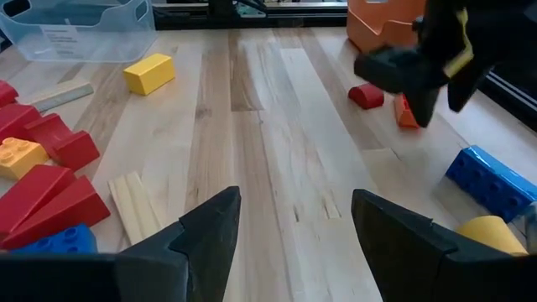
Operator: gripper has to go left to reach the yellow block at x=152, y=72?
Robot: Yes.
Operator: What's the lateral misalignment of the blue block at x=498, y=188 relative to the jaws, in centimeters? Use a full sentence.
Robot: Laterally, the blue block at x=498, y=188 lies away from the gripper tips by 17.7cm to the right.
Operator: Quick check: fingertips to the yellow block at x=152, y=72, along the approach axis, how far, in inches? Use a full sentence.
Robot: For the fingertips to be even with the yellow block at x=152, y=72, the arm must advance 10.6in.
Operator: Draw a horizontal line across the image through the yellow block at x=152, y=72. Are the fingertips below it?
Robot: Yes.
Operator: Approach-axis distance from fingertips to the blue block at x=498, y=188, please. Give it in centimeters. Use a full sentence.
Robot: The approach-axis offset between the TCP and the blue block at x=498, y=188 is 10.4cm.
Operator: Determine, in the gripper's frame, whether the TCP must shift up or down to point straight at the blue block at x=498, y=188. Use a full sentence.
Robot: To aim directly at the blue block at x=498, y=188, the end effector must shift, in its own frame, down.
